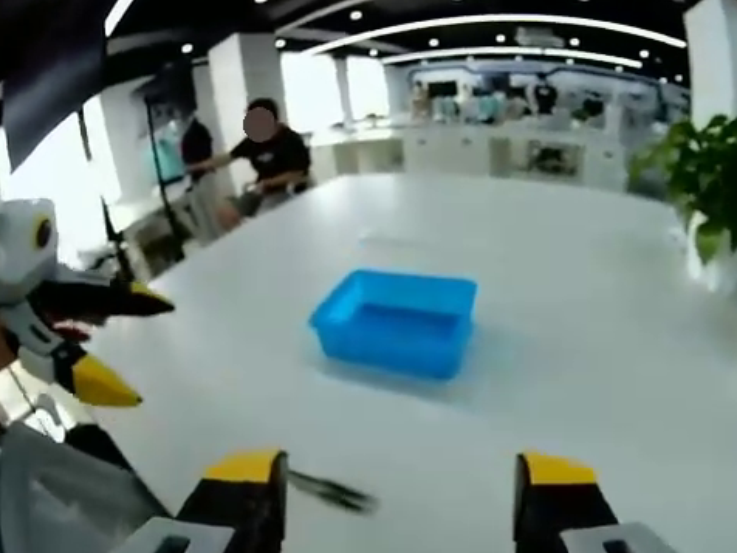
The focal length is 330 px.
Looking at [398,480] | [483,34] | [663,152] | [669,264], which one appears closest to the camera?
[398,480]

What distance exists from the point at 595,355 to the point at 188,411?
48.5 centimetres

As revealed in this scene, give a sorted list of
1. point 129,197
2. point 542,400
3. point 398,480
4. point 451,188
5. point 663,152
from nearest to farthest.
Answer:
point 398,480
point 542,400
point 663,152
point 451,188
point 129,197

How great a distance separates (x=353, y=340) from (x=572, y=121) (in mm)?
4609

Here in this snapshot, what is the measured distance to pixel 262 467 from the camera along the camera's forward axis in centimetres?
8.2

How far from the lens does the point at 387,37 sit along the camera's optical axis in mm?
4504

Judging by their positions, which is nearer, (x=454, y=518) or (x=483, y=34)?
(x=454, y=518)

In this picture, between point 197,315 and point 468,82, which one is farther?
point 468,82

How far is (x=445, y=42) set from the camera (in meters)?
4.612

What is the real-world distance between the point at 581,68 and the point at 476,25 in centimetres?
188.6

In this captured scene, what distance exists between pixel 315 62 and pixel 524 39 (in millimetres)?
3285

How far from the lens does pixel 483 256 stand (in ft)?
1.799

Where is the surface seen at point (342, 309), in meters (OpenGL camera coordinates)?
(-0.033, -0.041, -0.416)

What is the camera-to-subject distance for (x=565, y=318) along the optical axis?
37.1 centimetres

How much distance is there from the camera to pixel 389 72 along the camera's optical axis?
16.967 feet

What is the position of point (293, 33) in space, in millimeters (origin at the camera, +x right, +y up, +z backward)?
(-1100, 3306, -3499)

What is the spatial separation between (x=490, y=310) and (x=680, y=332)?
0.289 metres

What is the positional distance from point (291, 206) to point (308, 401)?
2.574 feet

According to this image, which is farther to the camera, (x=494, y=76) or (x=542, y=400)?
(x=494, y=76)

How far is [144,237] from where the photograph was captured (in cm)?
236.5

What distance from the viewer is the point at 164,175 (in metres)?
1.655

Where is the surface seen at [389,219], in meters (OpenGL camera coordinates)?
(0.048, 0.135, -0.766)

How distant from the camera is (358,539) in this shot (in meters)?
0.191
